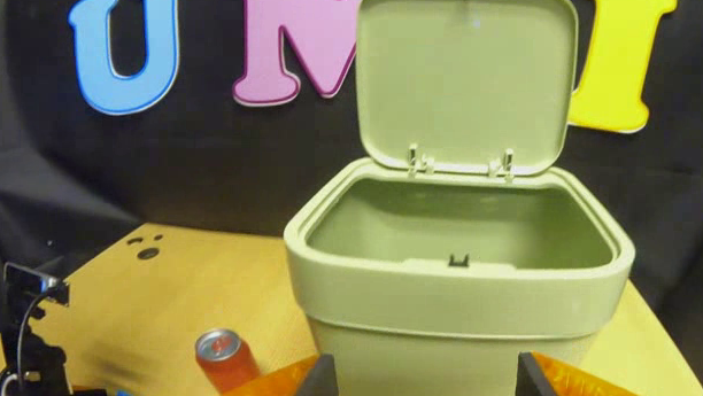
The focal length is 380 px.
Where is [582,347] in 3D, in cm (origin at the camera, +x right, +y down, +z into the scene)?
(12.6, 9.7, 16.1)

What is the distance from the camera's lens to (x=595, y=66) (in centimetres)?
40.7

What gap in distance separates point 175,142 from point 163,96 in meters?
0.106

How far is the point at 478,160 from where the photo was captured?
322 millimetres

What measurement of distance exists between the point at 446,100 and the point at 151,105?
557mm

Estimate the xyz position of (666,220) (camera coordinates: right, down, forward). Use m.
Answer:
(0.583, 0.047, 0.501)

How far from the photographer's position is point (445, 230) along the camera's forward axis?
37.5cm

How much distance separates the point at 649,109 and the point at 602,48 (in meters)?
0.139

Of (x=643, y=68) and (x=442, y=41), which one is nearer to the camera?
(x=442, y=41)

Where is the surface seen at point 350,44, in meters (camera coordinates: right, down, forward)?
(-0.010, -0.247, 0.483)

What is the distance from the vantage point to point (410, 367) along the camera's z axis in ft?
0.644

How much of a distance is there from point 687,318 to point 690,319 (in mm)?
11

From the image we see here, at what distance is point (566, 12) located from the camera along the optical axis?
0.757ft

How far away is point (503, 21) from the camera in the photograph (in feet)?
0.838

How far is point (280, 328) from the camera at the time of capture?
521 mm

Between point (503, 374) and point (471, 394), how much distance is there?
0.032m

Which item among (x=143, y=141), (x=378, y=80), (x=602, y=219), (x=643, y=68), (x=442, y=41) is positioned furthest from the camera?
(x=143, y=141)

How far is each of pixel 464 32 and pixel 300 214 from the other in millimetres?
213

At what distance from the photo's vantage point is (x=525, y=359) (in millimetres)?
119

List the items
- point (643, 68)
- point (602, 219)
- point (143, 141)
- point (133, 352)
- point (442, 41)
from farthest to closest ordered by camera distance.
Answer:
point (143, 141)
point (133, 352)
point (643, 68)
point (442, 41)
point (602, 219)

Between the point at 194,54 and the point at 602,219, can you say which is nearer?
the point at 602,219

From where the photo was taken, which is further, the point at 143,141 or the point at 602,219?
the point at 143,141

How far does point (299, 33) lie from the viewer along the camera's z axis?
0.490 meters
